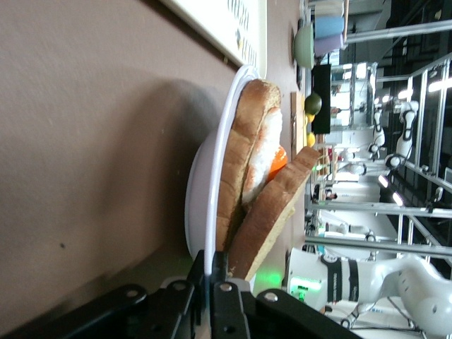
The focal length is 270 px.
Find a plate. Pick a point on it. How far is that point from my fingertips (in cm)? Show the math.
Where the fingertips would meet: pixel (211, 276), depth: about 16.4 cm
Plate: pixel (203, 186), depth: about 16.5 cm
Ahead = object depth - fingertip depth = 16.5 - 16.4 = 0.1 cm
Right of the fingertips: about -0.5 cm
Down from the fingertips: about -5.4 cm
Distance = sqrt(ahead^2 + right^2 + down^2) = sqrt(0.1^2 + (-0.5)^2 + (-5.4)^2) = 5.4 cm
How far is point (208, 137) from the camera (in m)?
0.185
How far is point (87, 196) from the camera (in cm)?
12.3
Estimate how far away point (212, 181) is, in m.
0.136
